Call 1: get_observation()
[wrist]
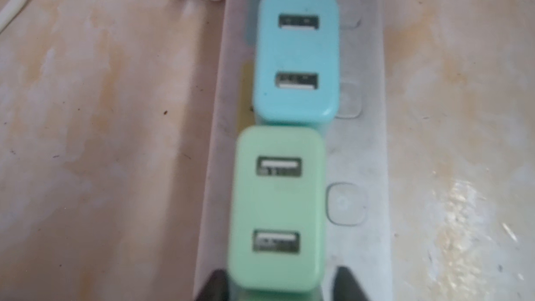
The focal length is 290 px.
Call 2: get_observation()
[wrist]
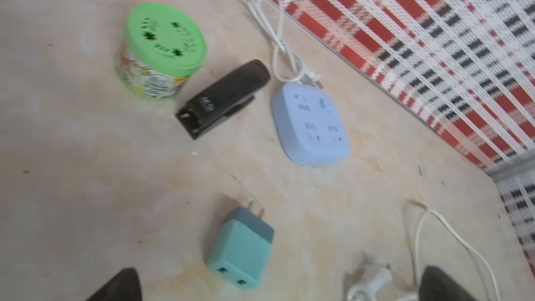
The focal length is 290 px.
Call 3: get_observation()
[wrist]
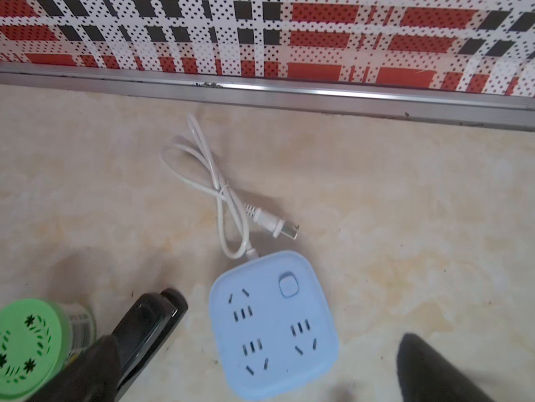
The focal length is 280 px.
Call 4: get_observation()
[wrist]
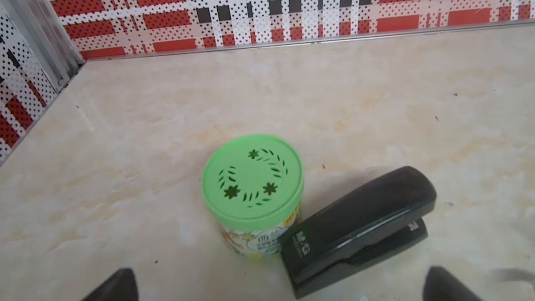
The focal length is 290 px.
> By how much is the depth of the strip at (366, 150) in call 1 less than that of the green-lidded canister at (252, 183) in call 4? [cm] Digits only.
6.6
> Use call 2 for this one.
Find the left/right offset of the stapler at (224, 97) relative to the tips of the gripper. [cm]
4.9 left
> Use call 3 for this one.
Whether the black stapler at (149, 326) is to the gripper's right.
no
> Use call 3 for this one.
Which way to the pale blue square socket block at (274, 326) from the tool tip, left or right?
right
